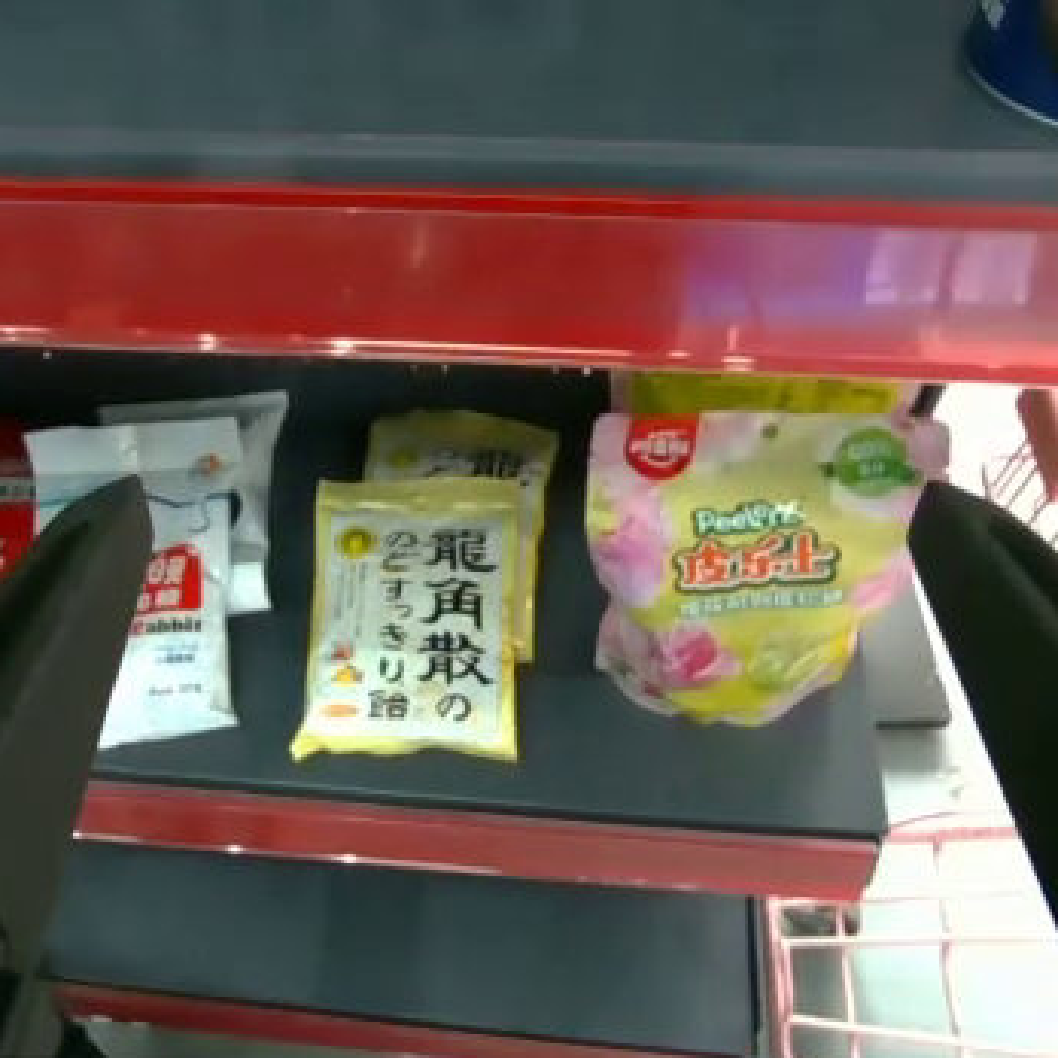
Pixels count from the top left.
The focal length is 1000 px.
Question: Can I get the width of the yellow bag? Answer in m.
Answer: 0.124 m, roughly.

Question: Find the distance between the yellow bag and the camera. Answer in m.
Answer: Around 0.612 m.

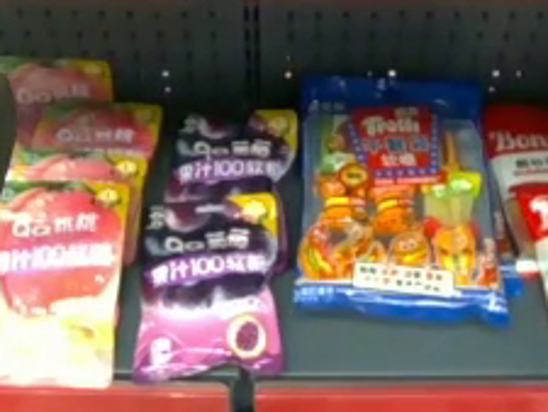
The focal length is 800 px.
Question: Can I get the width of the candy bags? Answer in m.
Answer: 0.154 m, roughly.

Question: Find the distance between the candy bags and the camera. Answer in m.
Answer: Around 0.657 m.

